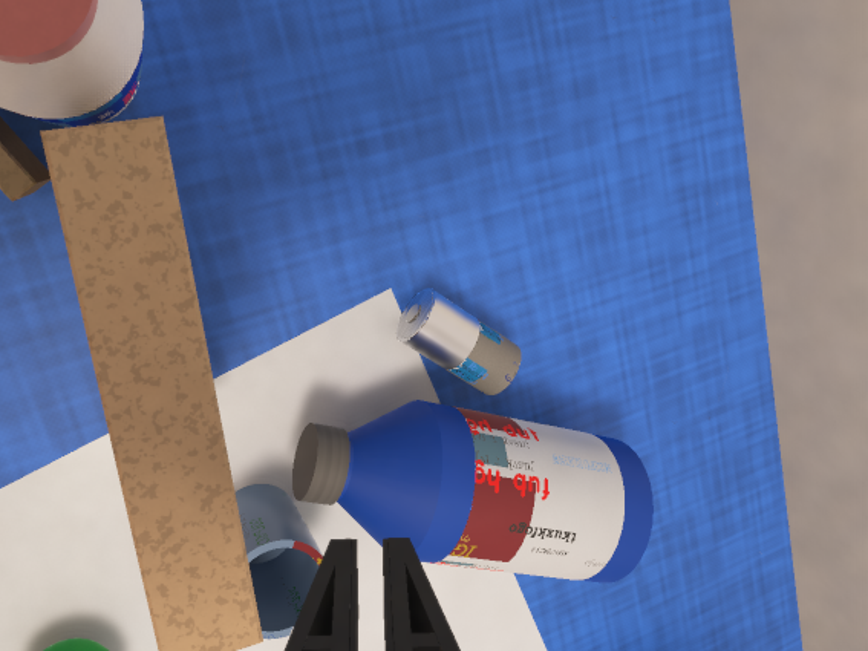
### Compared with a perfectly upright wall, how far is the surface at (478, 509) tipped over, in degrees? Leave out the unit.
83

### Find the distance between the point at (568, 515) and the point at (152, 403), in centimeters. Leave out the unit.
20.4

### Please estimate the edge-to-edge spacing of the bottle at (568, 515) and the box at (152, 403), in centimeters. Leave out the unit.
3.8

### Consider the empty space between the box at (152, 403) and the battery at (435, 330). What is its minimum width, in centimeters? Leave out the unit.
8.3

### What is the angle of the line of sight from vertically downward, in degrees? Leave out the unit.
26

